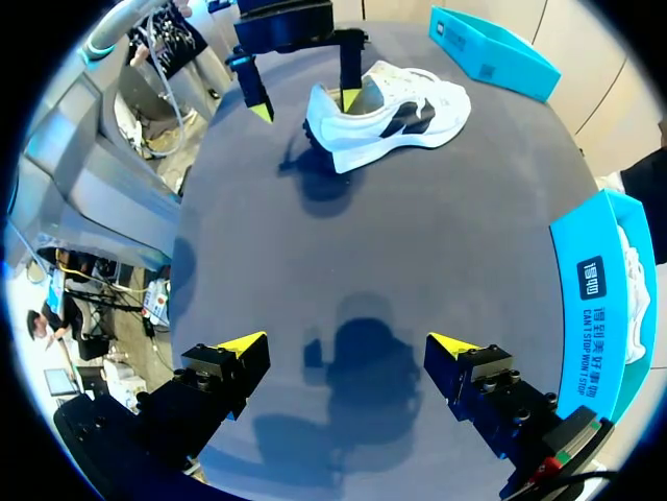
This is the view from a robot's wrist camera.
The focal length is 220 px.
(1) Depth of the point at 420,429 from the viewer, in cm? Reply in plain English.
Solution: From the viewpoint of this photo, the point at 420,429 is 20.3 cm away.
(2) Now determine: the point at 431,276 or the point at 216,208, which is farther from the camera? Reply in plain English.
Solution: Given the point at 431,276 and the point at 216,208, the farther one from the lens is the point at 216,208.
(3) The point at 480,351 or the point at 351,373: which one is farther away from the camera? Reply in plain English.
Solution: Comparing the point at 351,373 and the point at 480,351, the more distant object is the point at 351,373.
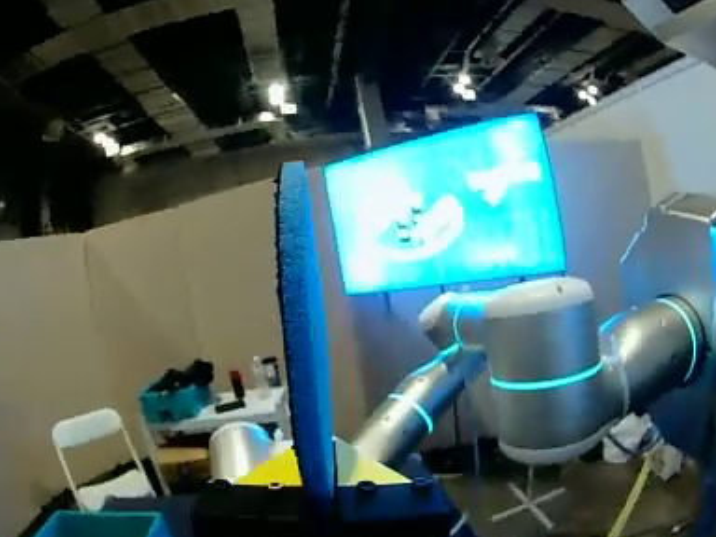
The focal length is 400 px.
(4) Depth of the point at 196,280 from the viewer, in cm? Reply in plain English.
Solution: From the viewpoint of this photo, the point at 196,280 is 236.9 cm away.
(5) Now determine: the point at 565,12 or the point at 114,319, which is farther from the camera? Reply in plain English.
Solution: Given the point at 565,12 and the point at 114,319, the farther one from the lens is the point at 565,12.
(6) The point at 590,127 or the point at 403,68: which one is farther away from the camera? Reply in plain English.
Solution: Comparing the point at 403,68 and the point at 590,127, the more distant object is the point at 403,68.
